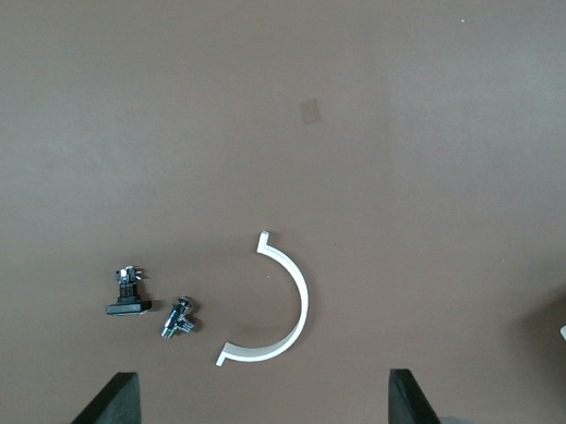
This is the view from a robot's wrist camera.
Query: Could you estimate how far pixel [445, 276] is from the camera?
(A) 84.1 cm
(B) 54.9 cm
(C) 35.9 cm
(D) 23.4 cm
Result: (B) 54.9 cm
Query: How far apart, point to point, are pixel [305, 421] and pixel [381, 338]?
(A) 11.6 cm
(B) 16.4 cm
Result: (B) 16.4 cm
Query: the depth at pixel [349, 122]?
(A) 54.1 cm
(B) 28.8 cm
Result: (A) 54.1 cm
